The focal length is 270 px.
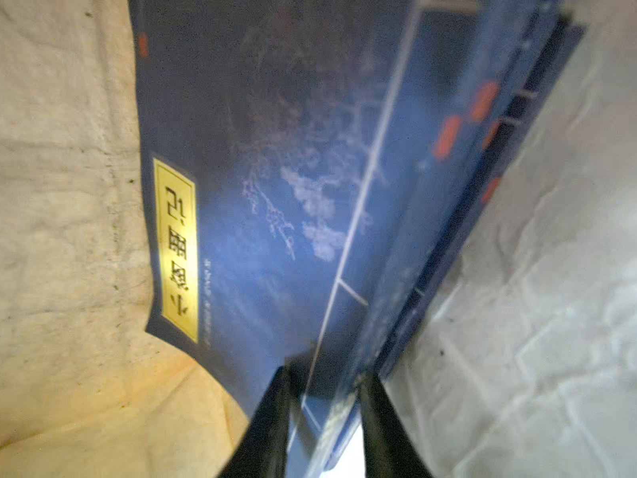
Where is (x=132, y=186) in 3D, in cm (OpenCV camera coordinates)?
(-9.0, -2.4, 13.3)

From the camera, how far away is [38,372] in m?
0.143

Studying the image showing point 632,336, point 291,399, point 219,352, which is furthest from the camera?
point 219,352

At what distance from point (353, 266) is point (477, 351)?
0.058 m

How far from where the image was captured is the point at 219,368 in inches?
5.20

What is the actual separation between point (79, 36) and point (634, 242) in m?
0.188

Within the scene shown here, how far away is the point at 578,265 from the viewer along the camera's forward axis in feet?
0.228

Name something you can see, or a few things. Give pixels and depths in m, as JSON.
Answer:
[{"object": "yellow title label", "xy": [176, 248], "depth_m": 0.126}]

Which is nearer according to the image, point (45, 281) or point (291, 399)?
point (291, 399)

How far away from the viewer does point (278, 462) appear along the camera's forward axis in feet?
0.253

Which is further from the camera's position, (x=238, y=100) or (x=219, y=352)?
(x=219, y=352)

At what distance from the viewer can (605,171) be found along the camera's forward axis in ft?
0.214

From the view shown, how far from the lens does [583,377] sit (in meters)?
0.068

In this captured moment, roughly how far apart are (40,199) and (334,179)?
13.3cm

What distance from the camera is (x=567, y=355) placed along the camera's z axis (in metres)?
0.071

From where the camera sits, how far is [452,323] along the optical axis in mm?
97

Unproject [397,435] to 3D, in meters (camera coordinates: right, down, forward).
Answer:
(0.020, 0.045, 0.066)

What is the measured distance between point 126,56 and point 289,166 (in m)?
0.097
